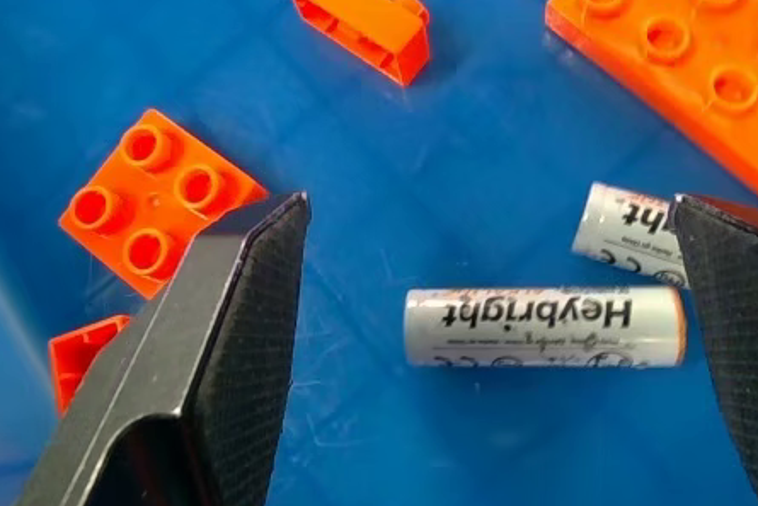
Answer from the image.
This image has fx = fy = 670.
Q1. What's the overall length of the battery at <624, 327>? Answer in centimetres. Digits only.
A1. 4.8

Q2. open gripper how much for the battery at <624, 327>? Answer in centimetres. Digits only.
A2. 1.3

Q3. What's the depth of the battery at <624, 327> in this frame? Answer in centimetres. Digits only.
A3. 11.3

